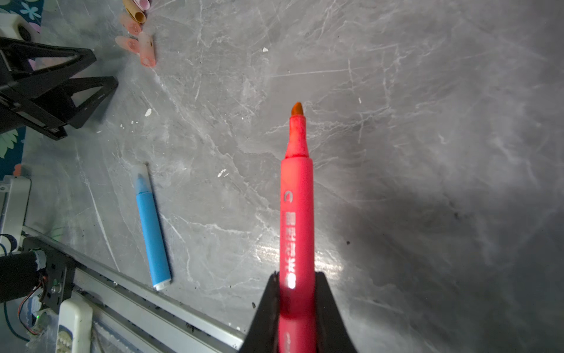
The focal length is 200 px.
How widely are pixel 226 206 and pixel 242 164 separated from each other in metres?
0.040

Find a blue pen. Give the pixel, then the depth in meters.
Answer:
(151, 226), 0.212 meters

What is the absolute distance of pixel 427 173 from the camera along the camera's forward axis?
11.9 centimetres

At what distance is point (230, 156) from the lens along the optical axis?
0.186 meters

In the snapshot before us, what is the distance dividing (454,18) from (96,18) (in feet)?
1.682

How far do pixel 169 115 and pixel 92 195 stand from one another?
0.194 meters

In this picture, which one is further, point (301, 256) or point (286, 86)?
point (286, 86)

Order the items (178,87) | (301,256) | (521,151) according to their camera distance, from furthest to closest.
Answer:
(178,87)
(521,151)
(301,256)

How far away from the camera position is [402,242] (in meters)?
0.122

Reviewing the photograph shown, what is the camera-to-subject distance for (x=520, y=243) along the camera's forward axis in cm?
10.0

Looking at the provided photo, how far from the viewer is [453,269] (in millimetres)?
111

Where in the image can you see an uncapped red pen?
(297, 199)

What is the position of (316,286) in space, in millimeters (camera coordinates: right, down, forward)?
(8, 42, 76)

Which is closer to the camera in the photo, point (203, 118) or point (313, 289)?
point (313, 289)

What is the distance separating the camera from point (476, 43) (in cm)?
11.4

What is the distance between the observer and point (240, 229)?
17.4 centimetres

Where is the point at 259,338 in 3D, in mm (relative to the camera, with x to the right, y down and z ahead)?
(-10, 44, 55)

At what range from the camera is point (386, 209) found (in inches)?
5.00

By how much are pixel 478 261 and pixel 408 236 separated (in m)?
0.034
